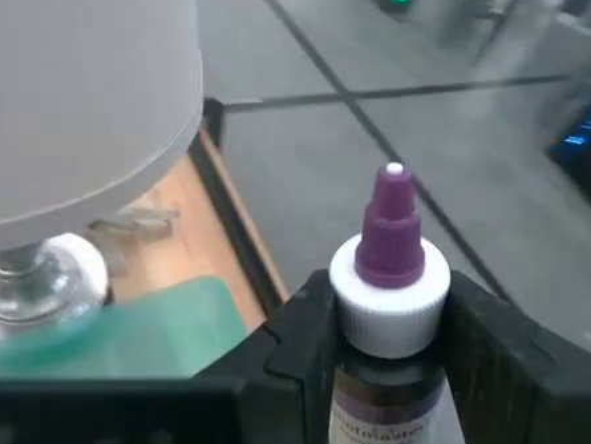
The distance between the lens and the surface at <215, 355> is 43 centimeters.
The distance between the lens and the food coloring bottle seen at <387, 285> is 9 centimeters.
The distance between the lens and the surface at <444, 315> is 8 centimeters.
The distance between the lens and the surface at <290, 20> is 269 centimeters.
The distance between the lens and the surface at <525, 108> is 289 centimeters.
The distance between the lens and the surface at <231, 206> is 54 centimeters.
